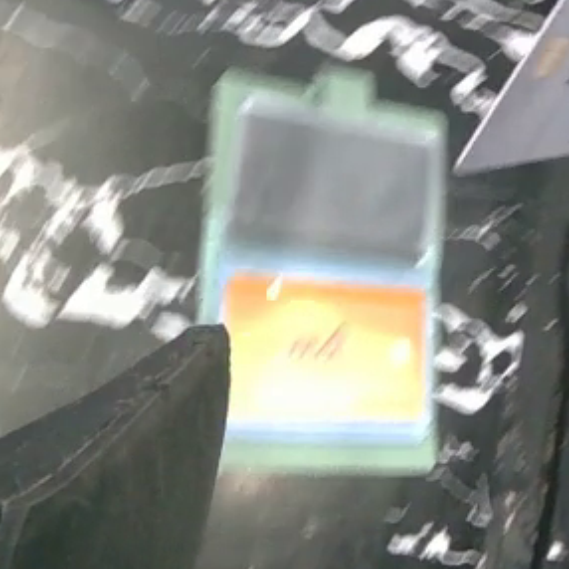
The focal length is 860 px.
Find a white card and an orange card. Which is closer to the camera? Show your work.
White card: at (546, 122), depth: about 18.6 cm
Orange card: at (329, 337), depth: about 35.3 cm
Compare the depths: 18.6 < 35.3
Closer: white card
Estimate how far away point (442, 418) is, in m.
0.377
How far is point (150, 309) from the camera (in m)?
0.333
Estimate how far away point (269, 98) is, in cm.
36.9
